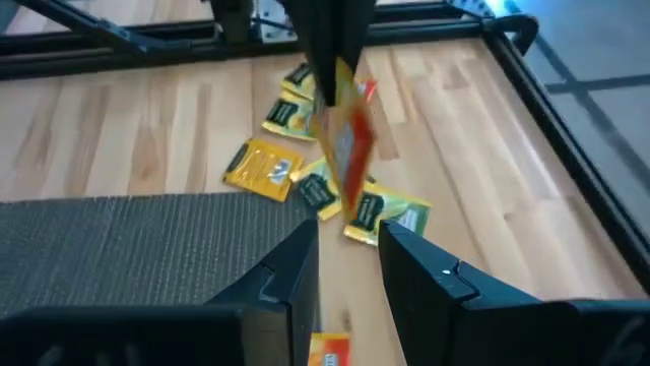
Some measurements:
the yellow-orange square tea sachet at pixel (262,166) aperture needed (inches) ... 2.7
